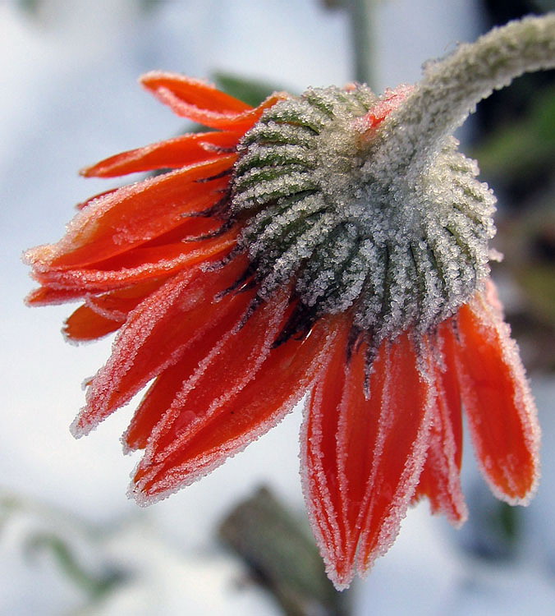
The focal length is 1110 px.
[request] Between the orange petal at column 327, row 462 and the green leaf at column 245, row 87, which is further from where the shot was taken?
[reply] The green leaf
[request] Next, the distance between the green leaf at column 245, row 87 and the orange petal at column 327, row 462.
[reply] 2.1 in
